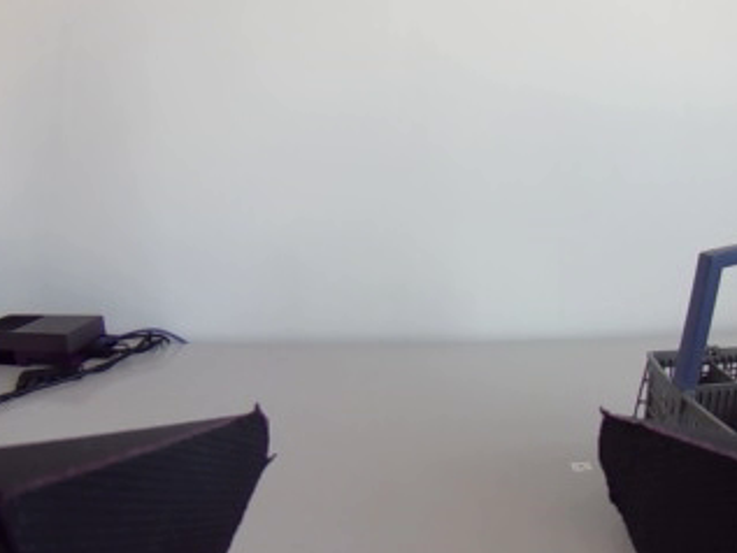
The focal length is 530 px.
**Question:** Is the surface at column 277, row 440 or is the surface at column 249, row 140 the farther one from the camera?
**Answer:** the surface at column 249, row 140

**Question:** Is the surface at column 538, row 498 at less than 0.5 m from the camera?
**Answer:** yes

**Question:** If I'm looking through this camera, how far away is the surface at column 682, row 368 (meters)?
**Answer:** approximately 0.274 m

**Question:** Using depth, how far is the surface at column 712, row 465 from the surface at column 682, row 368 (meters)?
**Answer:** approximately 0.258 m

**Question:** Measure how far the surface at column 510, row 245 and the surface at column 538, row 498 are from each other. (Unit: meters)
**Answer:** approximately 0.464 m

